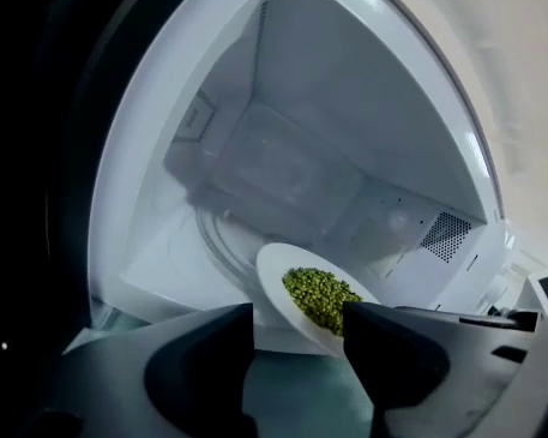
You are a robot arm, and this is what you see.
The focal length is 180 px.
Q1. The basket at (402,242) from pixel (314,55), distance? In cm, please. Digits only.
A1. not in frame

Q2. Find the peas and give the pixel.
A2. (320,300)

